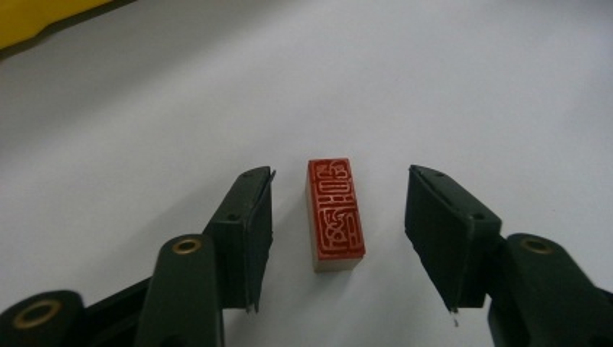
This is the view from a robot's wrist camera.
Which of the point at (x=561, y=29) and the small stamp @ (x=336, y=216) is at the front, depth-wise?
the small stamp @ (x=336, y=216)

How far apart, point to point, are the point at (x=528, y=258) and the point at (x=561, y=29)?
21.6 centimetres

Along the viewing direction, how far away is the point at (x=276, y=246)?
11.8 centimetres

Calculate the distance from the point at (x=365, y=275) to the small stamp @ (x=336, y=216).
2.9 centimetres

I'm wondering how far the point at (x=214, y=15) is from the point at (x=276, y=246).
13.6 centimetres

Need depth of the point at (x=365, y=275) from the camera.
11.6 centimetres

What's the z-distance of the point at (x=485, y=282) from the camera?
7.1 centimetres

